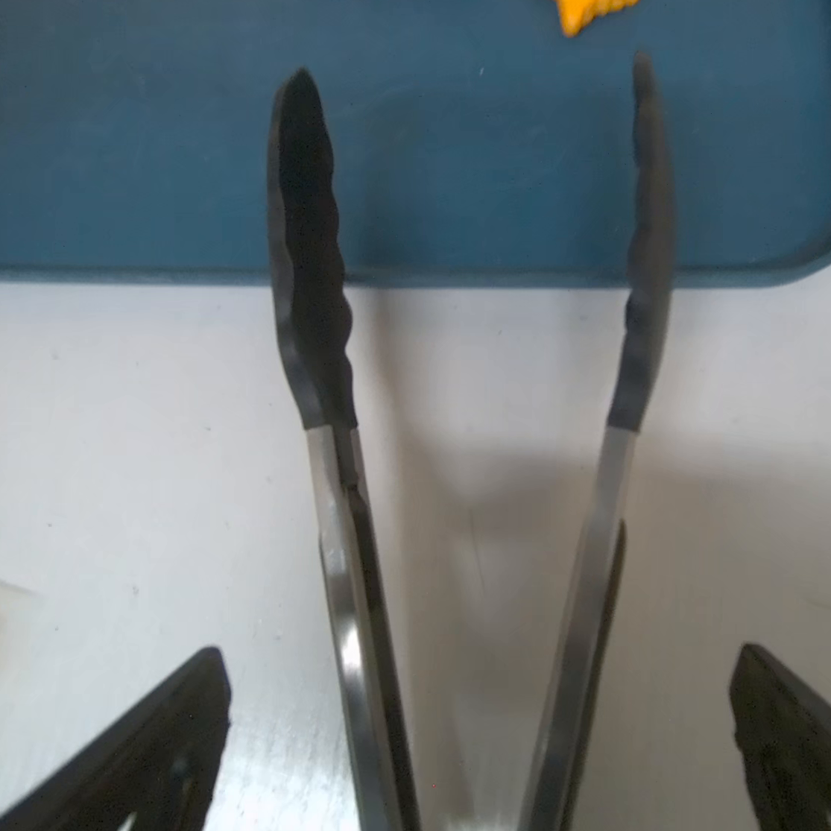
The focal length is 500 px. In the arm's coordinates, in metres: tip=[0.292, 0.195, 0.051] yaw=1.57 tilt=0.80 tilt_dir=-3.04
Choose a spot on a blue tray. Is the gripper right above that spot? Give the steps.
Blue tray: pixel (36, 130)
Going straight down, the gripper lands at: (490, 651)
Offset right in the image ≈ -0.173 m
Offset up in the image ≈ 0.169 m
Image right, in the arm's axes = (cos(yaw), sin(yaw)) = (cos(1.57), sin(1.57)) = (0.001, 1.000)
Image up, in the arm's axes = (-sin(yaw), cos(yaw)) = (-1.000, 0.001)
Move = offset right · image right + offset up · image up = -0.173 · (0.001, 1.000) + 0.169 · (-1.000, 0.001) = (-0.169, -0.173) m
Goal = tip + move = (0.292, 0.195) + (-0.169, -0.173) = (0.123, 0.022) m
Distance to move = √((-0.169)² + (-0.173)²) = 0.242 m
Lined up (within 0.02 m)? 0.242 ≥ 0.02, so no
